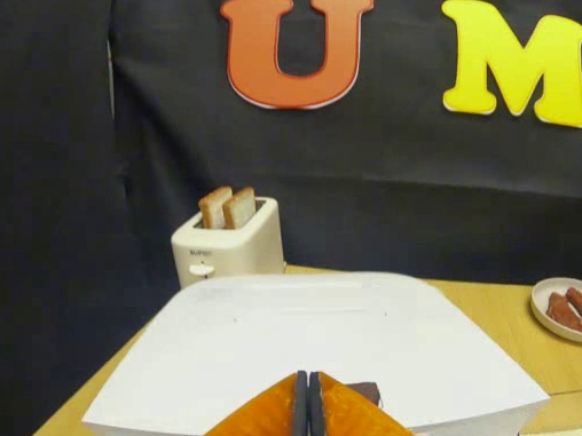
<question>camera to the spot at pixel <358, 229> distance pls
I need it in mm. A rough figure will do. Just the number.</question>
<answer>720</answer>
<question>Which has the lower depth value, the spot at pixel <319, 213> or the spot at pixel <157, 292>?</question>
<answer>spot at pixel <319, 213></answer>
<question>What's the z-distance of the spot at pixel <308, 71> from the camera? I need it in mm. A rough figure will do. Just the number.</question>
<answer>639</answer>
<question>How far does the spot at pixel <314, 149> lie from the point of view of this shot? I need it in mm. A rough figure will do. Just the number.</question>
<answer>684</answer>
<question>What is the distance between the camera and the spot at pixel <67, 312>? I need it in mm. A rough figure will do. Just the number.</question>
<answer>673</answer>
